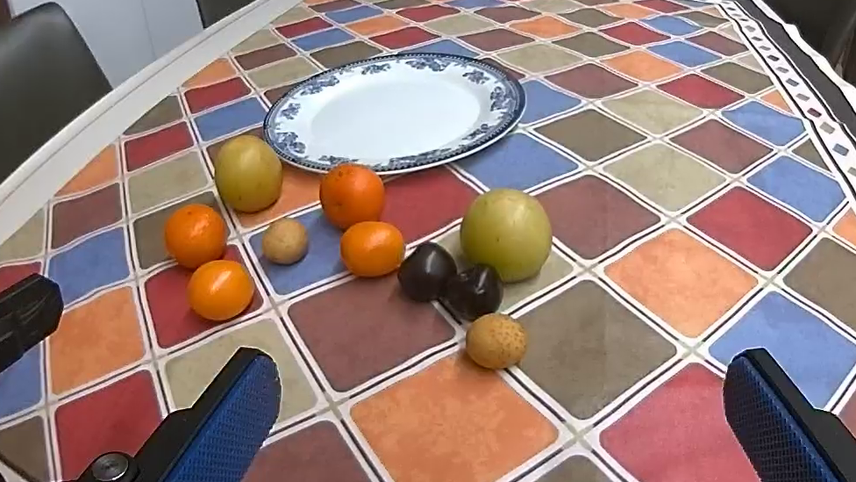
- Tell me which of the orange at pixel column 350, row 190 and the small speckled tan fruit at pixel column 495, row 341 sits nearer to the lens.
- The small speckled tan fruit.
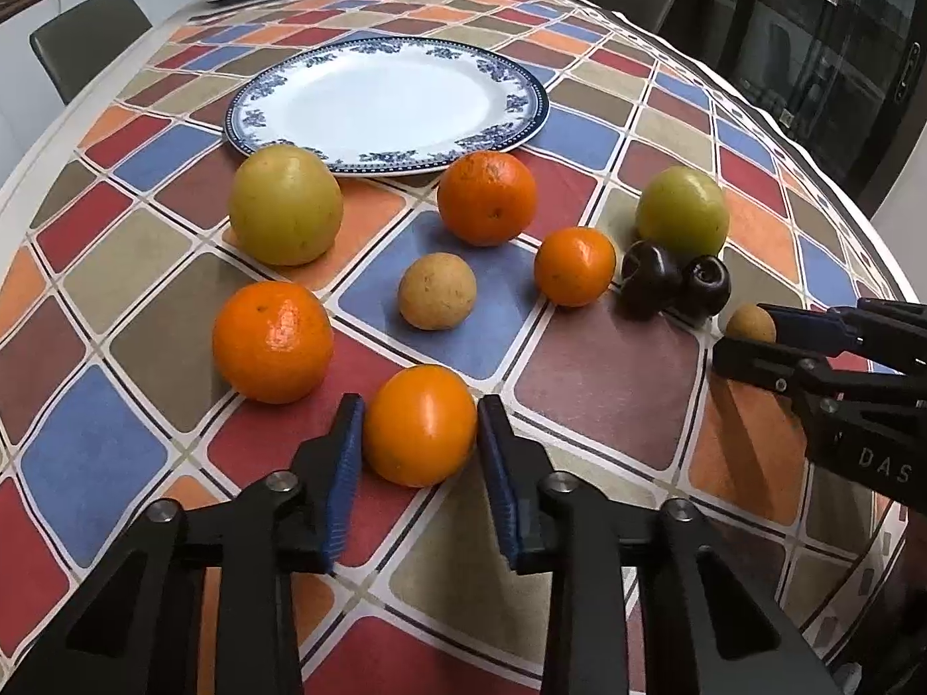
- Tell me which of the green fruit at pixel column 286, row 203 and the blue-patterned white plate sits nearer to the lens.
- The green fruit.
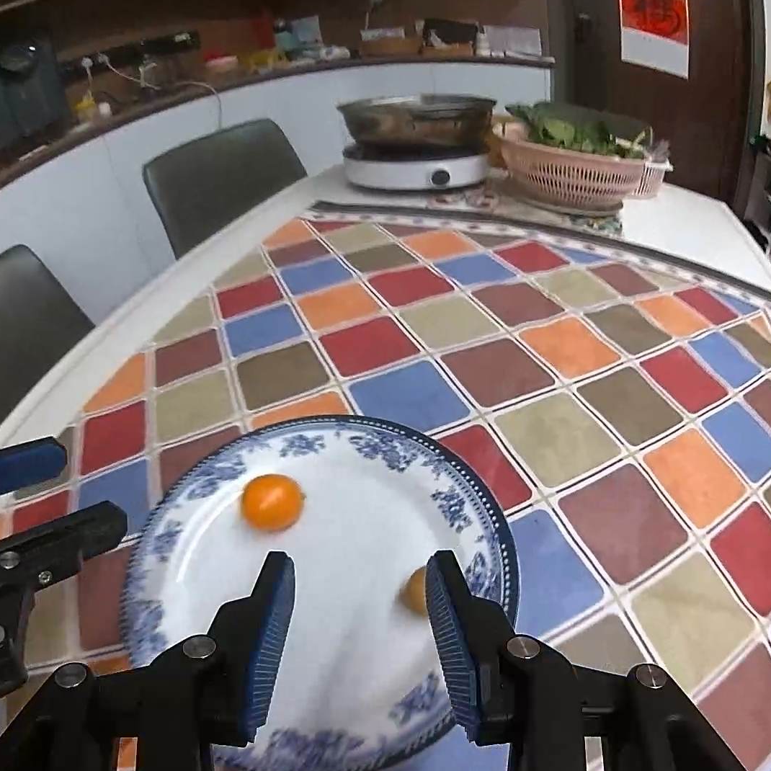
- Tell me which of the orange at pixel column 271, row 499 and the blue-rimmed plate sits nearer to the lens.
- The blue-rimmed plate.
